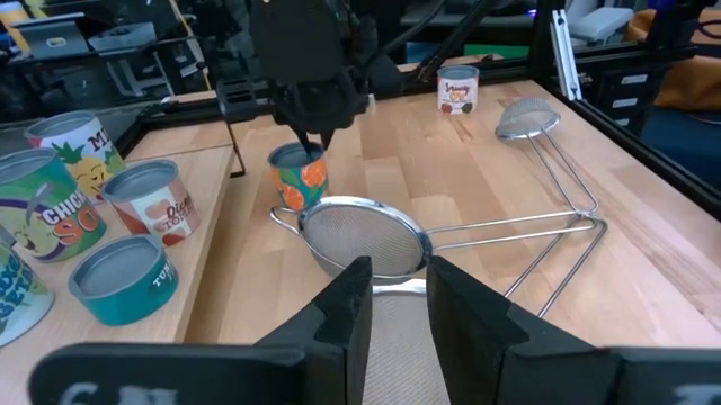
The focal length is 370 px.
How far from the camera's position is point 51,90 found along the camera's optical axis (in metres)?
3.040

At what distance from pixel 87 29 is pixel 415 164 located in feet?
6.131

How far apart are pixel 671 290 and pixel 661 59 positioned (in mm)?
562

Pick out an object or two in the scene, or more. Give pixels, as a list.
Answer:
- orange-labelled tin (300, 179)

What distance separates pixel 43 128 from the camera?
0.370m

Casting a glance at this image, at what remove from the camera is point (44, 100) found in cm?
307.6

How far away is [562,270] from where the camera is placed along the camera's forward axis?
321 millimetres

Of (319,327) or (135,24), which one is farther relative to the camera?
(135,24)

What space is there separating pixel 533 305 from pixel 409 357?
112 mm

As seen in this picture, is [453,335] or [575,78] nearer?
[453,335]

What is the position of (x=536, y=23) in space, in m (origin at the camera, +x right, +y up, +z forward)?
(0.297, 0.316, 0.621)

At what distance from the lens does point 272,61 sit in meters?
0.249

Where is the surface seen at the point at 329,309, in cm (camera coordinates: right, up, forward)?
(-0.7, -2.0, 7.1)

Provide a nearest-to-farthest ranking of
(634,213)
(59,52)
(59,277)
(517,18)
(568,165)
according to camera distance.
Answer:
(59,277) < (634,213) < (568,165) < (517,18) < (59,52)

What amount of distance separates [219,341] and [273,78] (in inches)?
8.50

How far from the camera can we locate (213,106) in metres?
0.691

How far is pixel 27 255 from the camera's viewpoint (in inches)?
13.29

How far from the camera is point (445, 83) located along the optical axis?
1.851ft
